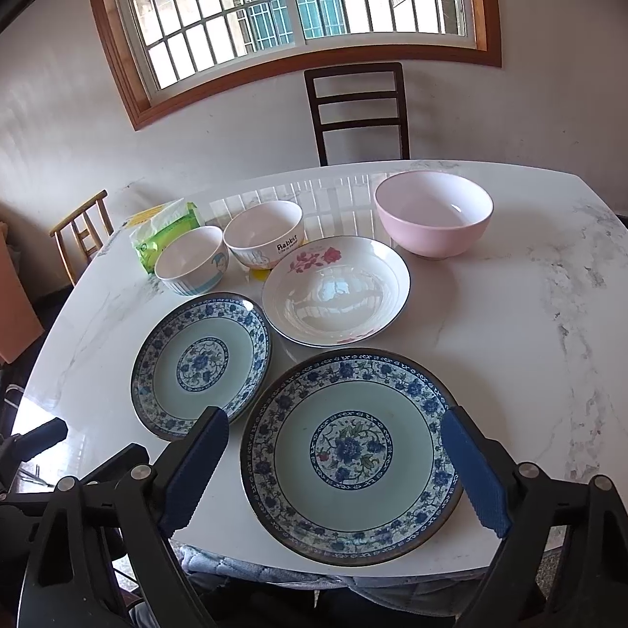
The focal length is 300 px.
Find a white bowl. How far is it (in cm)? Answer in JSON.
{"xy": [190, 258], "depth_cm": 42.1}
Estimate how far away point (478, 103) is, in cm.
83.6
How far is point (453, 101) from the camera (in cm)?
85.0
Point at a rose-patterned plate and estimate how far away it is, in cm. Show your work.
Location: (335, 291)
Endpoints: (265, 311), (407, 269)
Apparent span = √((407 - 265)² + (311 - 269)²) = 148 px
Actual span ≈ 17.1 cm
Distance = focal length × actual span / apparent span = 300 × 17.1 / 148 = 34.7 cm
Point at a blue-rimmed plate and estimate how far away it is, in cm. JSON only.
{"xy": [350, 478], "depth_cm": 23.4}
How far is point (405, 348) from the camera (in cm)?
30.5
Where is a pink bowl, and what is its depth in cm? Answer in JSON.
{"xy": [434, 214], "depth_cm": 39.4}
